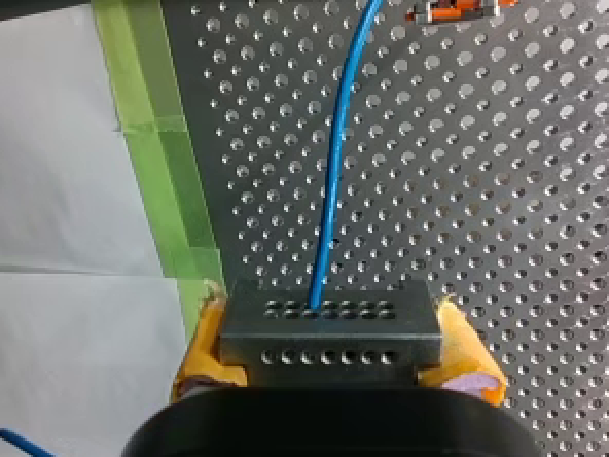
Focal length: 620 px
### The point at (93, 71) or the point at (105, 338), which one's closer?
Pretty sure it's the point at (93, 71).

### From this vantage point, how far off is the point at (122, 171)?
Approximately 18.7in.

### Give an estimate of the distance between the point at (122, 171) and the point at (105, 338).
Straight line: 6.4in.

### As seen in the photo, which lies farther from the camera: the point at (108, 239) or the point at (470, 114)?
The point at (108, 239), it's more distant.

### What's the distance from my viewpoint to the point at (350, 250)?
Roughly 17.9in.

### So how far is the point at (93, 71) from the point at (108, 239)?
About 5.2in apart.

